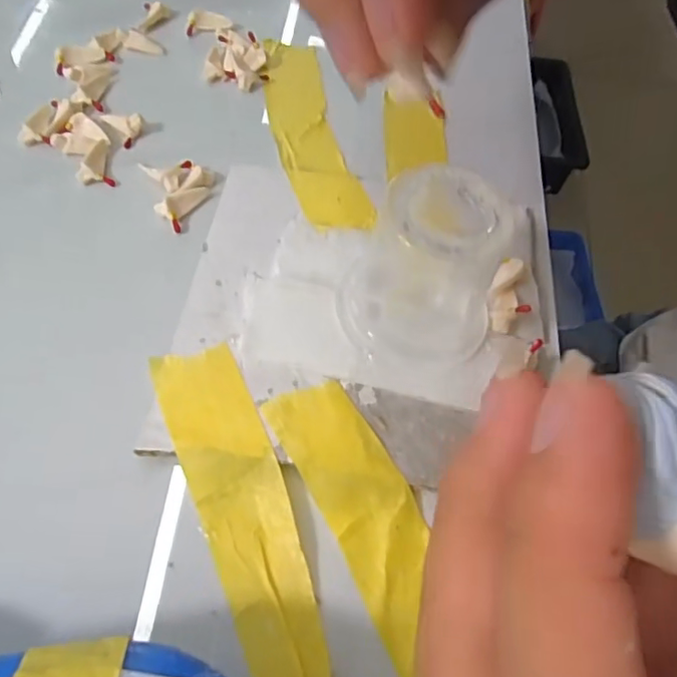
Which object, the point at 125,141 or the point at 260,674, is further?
the point at 125,141

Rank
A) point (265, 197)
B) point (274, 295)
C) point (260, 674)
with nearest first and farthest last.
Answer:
point (260, 674) → point (274, 295) → point (265, 197)

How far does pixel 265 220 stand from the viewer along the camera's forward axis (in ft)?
0.55

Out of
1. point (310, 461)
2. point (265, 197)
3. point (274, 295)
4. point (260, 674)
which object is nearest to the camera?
point (260, 674)

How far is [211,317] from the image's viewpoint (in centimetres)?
14.9

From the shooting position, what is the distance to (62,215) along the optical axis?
168mm

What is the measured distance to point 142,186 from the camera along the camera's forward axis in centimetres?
17.3

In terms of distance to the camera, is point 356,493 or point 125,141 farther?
point 125,141

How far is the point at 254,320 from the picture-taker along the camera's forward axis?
147 millimetres

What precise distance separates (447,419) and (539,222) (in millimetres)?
73

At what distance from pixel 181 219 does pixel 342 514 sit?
0.310 feet

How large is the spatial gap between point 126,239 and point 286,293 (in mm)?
51

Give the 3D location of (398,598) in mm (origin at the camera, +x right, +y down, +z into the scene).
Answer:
(12, 54, 120)

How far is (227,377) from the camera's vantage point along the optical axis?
0.14 m

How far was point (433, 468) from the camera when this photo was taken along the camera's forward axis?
13.3 centimetres

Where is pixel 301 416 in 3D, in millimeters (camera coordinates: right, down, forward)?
(-9, 18, 135)

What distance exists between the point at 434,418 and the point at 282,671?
0.207 feet

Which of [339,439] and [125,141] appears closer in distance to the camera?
[339,439]

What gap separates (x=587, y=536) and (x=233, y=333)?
0.326 ft

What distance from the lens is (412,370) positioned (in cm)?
14.2

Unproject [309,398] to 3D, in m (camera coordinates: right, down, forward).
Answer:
(-0.007, 0.015, 0.138)

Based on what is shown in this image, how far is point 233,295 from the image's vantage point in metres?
0.15

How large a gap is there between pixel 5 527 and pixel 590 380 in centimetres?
11.8
